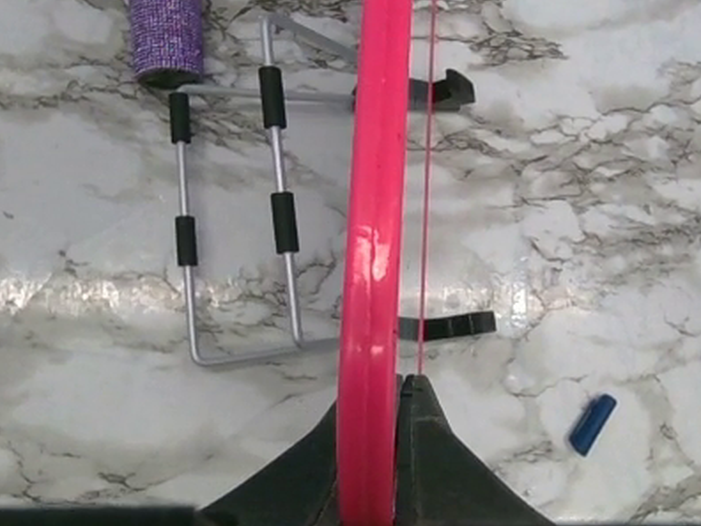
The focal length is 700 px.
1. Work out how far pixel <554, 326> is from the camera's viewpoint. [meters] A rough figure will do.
Somewhere near 0.43 meters.
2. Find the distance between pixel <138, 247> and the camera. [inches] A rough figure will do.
It's roughly 16 inches from the lens.
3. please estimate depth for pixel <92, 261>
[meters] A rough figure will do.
Pixel <92, 261> sits about 0.39 meters away.
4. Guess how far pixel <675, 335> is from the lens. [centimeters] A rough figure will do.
Estimated at 45 centimeters.
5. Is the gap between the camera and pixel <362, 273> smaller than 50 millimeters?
no
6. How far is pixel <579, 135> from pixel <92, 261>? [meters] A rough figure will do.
Around 0.31 meters.
